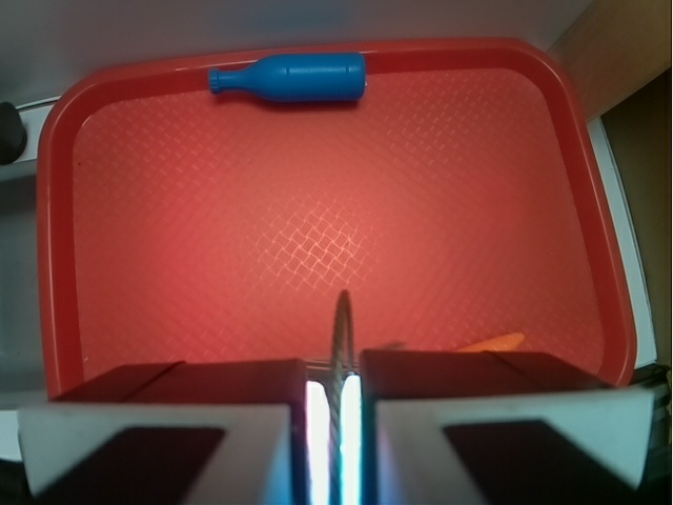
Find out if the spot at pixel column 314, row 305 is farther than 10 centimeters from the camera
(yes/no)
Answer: Yes.
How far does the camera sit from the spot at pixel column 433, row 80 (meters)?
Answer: About 0.274 meters.
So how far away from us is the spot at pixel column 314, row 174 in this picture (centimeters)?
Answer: About 25.6 centimeters.
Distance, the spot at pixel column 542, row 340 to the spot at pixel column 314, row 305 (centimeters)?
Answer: About 17.3 centimeters.
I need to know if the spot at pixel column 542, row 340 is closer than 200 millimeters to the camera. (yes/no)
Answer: No.
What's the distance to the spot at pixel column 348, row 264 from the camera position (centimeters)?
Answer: About 24.9 centimeters.
